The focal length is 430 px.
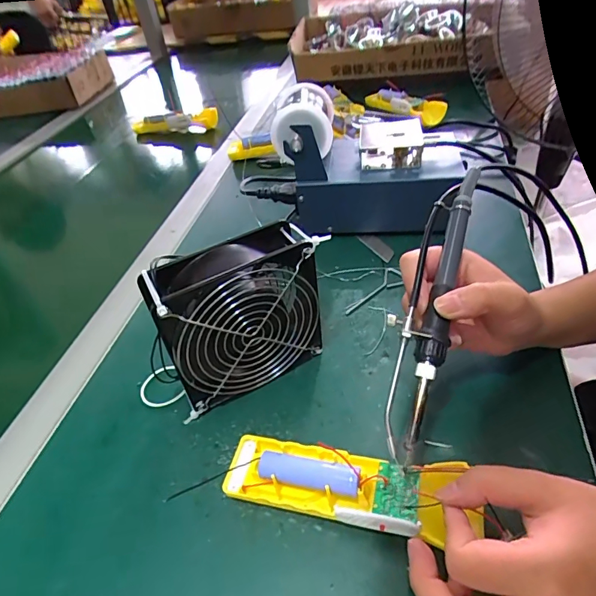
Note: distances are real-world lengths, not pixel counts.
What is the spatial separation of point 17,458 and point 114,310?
0.557 ft

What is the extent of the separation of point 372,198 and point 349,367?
20.0cm

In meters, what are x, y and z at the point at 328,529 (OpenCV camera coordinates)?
(0.019, 0.149, 0.278)

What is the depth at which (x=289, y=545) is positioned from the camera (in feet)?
0.906

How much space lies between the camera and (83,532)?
0.289 meters

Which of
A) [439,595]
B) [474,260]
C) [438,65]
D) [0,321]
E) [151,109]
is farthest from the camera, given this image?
[151,109]

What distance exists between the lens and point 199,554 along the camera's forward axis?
0.278 metres

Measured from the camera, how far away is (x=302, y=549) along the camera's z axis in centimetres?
27.4

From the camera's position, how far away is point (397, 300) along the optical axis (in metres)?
0.416

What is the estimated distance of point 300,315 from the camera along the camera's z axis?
340 mm

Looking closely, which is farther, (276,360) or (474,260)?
(276,360)

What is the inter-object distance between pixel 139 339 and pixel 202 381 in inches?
4.44

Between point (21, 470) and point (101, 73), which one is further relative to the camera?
point (101, 73)

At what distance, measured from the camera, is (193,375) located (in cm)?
31.8

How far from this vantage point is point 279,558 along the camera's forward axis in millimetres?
272

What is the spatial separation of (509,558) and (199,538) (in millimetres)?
187

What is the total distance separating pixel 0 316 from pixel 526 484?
3.463 feet

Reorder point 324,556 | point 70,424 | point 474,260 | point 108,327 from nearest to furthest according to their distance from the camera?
1. point 324,556
2. point 474,260
3. point 70,424
4. point 108,327

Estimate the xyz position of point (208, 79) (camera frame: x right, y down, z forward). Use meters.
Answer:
(-0.231, -0.564, 1.118)

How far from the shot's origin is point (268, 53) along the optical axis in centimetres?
125.3

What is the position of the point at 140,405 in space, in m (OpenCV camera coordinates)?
(-0.131, 0.089, 0.362)

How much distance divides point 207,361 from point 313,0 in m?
1.059
